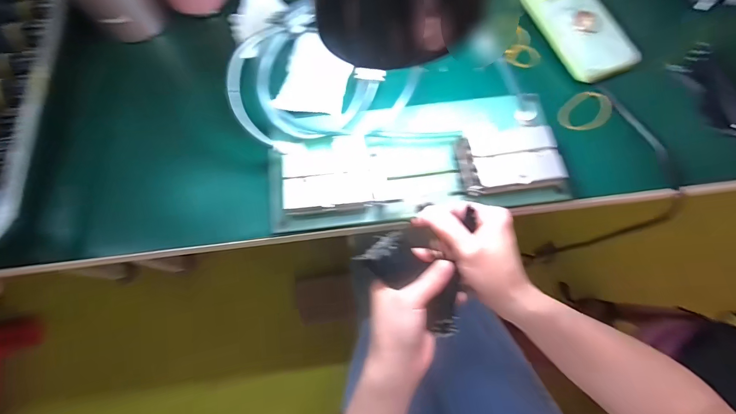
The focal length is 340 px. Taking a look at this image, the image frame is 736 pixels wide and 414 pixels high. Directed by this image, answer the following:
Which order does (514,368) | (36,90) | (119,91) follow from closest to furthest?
1. (36,90)
2. (119,91)
3. (514,368)

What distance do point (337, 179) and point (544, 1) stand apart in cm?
31.3

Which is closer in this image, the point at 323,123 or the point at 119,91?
the point at 323,123

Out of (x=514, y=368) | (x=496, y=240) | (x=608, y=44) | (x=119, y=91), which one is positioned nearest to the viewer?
(x=496, y=240)

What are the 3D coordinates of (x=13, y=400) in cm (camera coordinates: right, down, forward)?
(-94.6, 51.6, 91.4)

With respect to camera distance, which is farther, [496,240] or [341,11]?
[496,240]

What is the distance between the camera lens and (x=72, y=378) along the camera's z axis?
3.143 ft

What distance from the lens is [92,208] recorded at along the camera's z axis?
0.406m

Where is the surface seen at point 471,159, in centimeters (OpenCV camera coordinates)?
(9.5, -4.4, 31.7)

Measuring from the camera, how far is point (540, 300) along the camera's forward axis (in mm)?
295

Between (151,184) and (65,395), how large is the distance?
0.926m

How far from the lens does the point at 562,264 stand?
103.7 cm

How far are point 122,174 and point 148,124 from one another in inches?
2.96

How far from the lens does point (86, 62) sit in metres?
0.380

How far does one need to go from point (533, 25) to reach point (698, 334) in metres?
0.542

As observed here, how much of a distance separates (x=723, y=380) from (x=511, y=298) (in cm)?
51.0

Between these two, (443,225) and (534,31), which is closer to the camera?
(443,225)

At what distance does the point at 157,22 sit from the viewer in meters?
0.410

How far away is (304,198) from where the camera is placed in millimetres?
309

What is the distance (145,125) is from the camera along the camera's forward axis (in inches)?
17.98

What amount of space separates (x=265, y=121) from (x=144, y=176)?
0.868ft

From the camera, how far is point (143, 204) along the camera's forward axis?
474 mm

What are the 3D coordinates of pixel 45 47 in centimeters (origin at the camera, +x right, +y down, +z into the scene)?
(-32.3, -16.0, 34.4)
